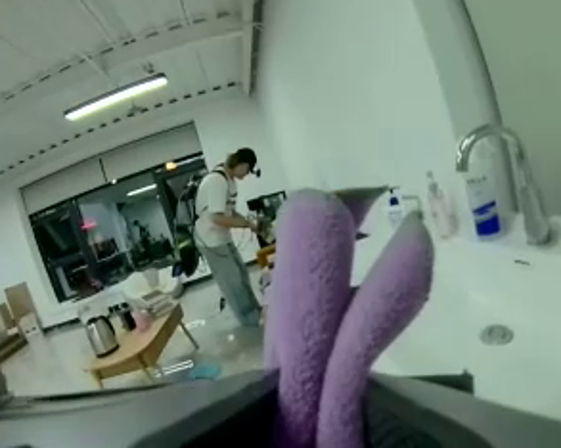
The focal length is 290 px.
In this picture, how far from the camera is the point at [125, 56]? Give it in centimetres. 248.3 centimetres
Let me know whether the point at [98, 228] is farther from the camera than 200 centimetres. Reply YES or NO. YES
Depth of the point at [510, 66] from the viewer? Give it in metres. 0.582 metres
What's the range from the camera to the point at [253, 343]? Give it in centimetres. 210.4 centimetres
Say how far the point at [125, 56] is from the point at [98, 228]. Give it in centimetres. 268.9 centimetres
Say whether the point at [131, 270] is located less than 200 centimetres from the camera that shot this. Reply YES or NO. NO
